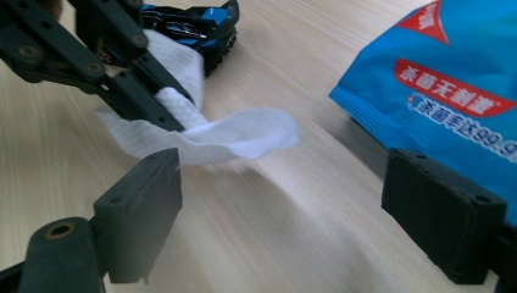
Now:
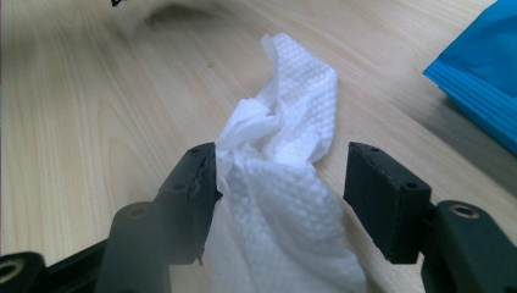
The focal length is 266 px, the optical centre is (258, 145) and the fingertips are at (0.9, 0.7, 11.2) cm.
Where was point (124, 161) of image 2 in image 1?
[83, 176]
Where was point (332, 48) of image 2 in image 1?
[269, 73]
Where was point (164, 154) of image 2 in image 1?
[119, 168]
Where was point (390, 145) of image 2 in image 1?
[308, 154]
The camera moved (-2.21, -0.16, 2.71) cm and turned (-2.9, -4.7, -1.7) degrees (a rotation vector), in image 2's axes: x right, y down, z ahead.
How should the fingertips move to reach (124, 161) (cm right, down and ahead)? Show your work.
Same point in image 1: (83, 176)
Lens distortion: small, but there's too little parallax to triangulate reliably
Depth ~ 15.6 cm
Right of the camera = (x - centre x) * depth / focal length = (124 - 258) * 15.6 / 266 = -7.9 cm
Down from the camera = (y - centre y) * depth / focal length = (161 - 145) * 15.6 / 266 = 0.9 cm
From the fingertips = (right, down, depth) - fingertips = (-7.9, 0.9, 15.6) - (0.9, 0.7, 11.2) = (-8.8, 0.2, 4.4) cm
Would closing now pinch that exact spot? no
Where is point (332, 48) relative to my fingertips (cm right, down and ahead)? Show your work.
Same point in image 1: (269, 73)
Lens distortion: small
Corrected for the turn = (269, 73) rotated by (2.9, 4.7, 1.7) degrees = (294, 58)
Shift in x = 294 - 332 = -38 px
Pixels from centre = 294 - 258 = 36 px
Depth = (focal length * move right - pixels from centre * move ahead) / shift = (266 * (-2.21) - 36 * 2.71) / (-38) = (-587.86 - 97.56) / (-38) = -685.42 / (-38) = 18.0 cm
Right of the camera = (x - centre x) * depth / focal length = (332 - 258) * 18.0 / 266 = 5.0 cm
Down from the camera = (y - centre y) * depth / focal length = (48 - 145) * 18.0 / 266 = -6.6 cm
From the fingertips = (right, down, depth) - fingertips = (5.0, -6.6, 18.0) - (0.9, 0.7, 11.2) = (4.1, -7.3, 6.8) cm
Would closing now pinch that exact spot? no
